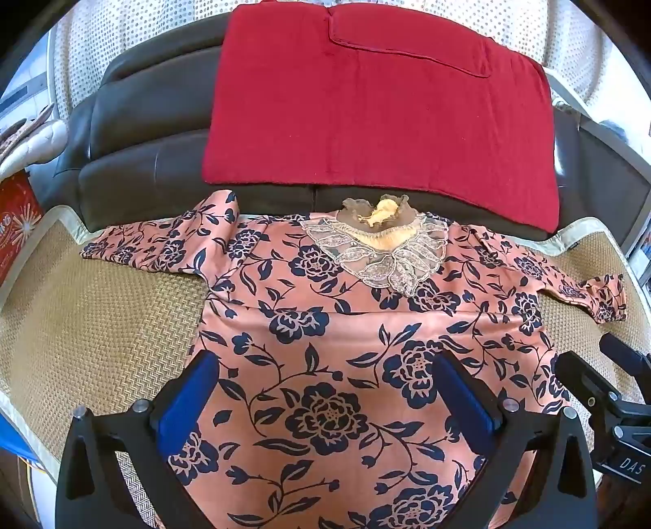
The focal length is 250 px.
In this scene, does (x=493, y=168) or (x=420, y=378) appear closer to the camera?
(x=420, y=378)

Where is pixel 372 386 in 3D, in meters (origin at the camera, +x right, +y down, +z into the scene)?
(0.042, 0.097, 0.207)

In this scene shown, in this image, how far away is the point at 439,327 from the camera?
0.812 feet

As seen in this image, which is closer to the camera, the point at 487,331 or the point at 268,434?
the point at 268,434

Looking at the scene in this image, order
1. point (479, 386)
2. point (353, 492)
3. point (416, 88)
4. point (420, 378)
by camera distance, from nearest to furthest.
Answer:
point (479, 386)
point (353, 492)
point (420, 378)
point (416, 88)

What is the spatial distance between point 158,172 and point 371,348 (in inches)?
21.01

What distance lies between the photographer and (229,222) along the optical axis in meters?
0.33

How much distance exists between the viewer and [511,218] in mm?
459

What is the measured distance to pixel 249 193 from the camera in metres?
0.46

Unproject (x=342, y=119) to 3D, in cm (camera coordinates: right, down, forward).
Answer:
(3.0, -29.0, 39.2)

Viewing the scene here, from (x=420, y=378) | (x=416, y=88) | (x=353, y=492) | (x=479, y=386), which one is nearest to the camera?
(x=479, y=386)

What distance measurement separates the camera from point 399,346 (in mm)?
233

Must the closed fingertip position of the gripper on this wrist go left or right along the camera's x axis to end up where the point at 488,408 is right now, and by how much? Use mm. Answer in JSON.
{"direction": "right", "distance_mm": 55}

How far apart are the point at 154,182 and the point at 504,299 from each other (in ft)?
2.22

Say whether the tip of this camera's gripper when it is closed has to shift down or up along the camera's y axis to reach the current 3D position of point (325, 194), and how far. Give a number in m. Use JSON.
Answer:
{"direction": "up", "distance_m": 0.197}

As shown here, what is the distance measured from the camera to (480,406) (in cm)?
6.7

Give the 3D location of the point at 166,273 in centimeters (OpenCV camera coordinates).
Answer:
(-20.8, -0.7, 28.0)

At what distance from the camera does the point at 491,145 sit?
38.7 cm

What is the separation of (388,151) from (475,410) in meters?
0.46

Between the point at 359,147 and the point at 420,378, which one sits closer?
the point at 420,378

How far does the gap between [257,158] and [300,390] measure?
1.329 ft

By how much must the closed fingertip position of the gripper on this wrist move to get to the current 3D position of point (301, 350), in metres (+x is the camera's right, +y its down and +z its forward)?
(-0.023, 0.033, 0.099)

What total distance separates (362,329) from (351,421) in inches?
3.62

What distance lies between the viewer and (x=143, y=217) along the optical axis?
45.9 cm

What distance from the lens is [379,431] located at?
179mm

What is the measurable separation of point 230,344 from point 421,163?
0.45 m

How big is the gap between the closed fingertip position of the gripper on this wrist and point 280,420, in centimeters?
10.7
